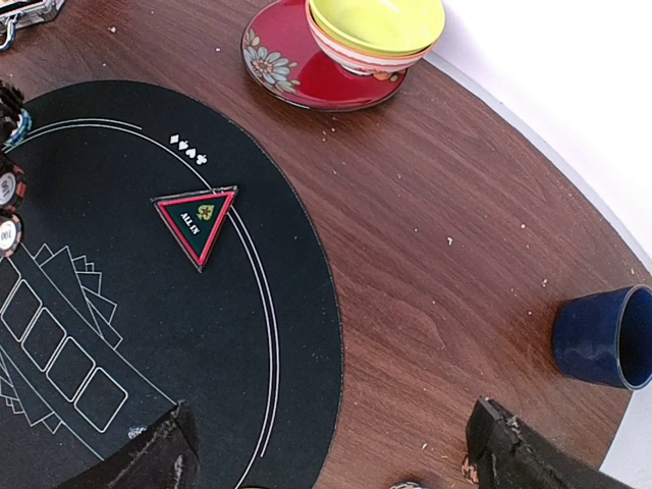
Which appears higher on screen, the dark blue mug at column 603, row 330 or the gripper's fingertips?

the dark blue mug at column 603, row 330

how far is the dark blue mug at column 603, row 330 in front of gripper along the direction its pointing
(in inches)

4.0

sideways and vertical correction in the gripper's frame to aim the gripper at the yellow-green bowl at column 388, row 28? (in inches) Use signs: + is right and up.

1.9, 6.1

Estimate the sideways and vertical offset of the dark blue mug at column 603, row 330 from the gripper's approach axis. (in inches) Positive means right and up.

8.4, -2.4

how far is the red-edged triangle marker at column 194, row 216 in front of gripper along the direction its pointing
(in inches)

6.7

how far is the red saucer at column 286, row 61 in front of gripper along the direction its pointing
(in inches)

10.5

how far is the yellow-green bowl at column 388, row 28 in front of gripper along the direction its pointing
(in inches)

10.2

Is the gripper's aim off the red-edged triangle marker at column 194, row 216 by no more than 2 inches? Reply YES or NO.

NO

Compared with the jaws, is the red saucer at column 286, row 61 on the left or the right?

left

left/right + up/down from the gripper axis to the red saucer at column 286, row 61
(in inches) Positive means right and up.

-1.7, 4.9

